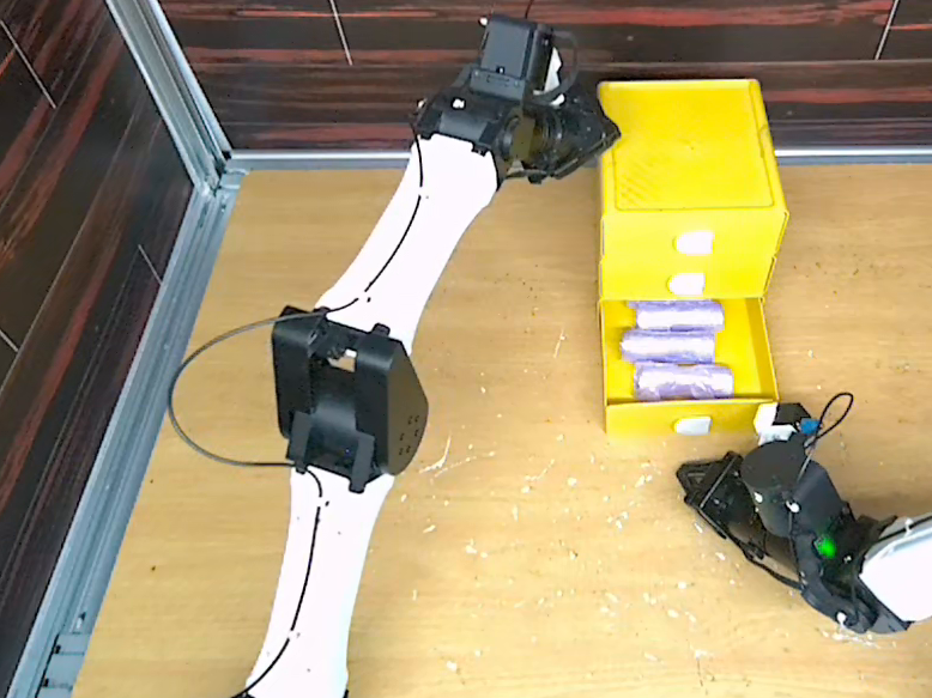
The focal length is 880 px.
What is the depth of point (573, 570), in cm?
87.8
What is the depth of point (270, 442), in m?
0.639
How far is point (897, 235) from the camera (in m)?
1.155
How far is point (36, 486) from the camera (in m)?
0.892
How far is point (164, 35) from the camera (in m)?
1.094
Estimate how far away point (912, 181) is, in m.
1.215
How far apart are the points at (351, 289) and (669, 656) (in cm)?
47.8
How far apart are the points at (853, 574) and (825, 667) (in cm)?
19.9
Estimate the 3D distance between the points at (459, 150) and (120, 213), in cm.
58.2
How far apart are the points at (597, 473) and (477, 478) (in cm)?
12.9
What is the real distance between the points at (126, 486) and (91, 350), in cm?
15.9
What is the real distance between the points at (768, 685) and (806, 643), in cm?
5.6
